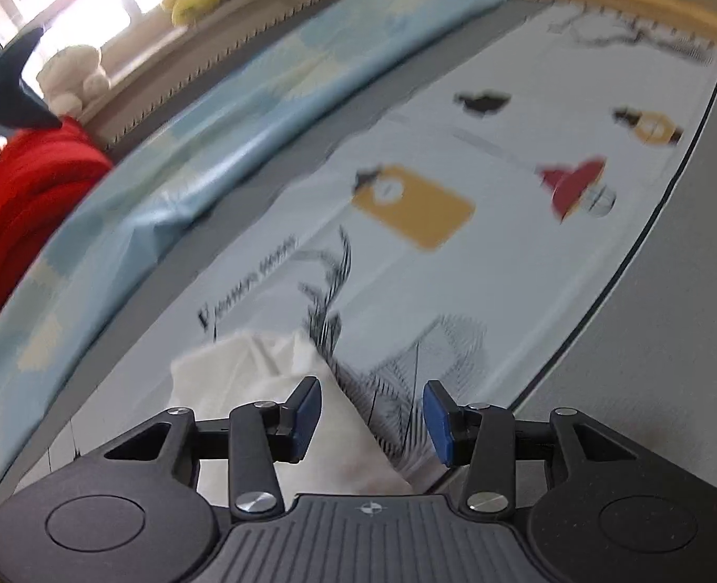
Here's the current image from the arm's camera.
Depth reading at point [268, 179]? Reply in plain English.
Around 442 mm.
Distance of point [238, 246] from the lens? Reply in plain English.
Its depth is about 393 mm.
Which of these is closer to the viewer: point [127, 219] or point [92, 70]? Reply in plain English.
Going with point [127, 219].
